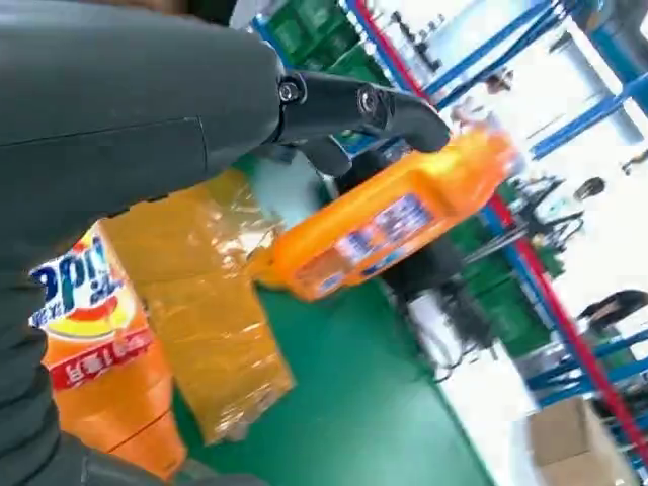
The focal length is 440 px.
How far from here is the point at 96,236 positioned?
25.6 centimetres

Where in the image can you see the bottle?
(99, 353)

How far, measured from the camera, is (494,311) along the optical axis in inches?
88.72

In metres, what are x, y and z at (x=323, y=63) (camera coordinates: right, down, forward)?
(-0.002, -1.118, 2.698)

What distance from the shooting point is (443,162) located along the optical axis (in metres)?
0.43

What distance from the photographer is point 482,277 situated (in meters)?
2.27

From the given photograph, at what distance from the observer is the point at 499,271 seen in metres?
2.24

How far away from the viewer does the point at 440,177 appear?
1.406 ft

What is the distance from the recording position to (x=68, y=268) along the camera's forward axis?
0.23m

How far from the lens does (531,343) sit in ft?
7.16
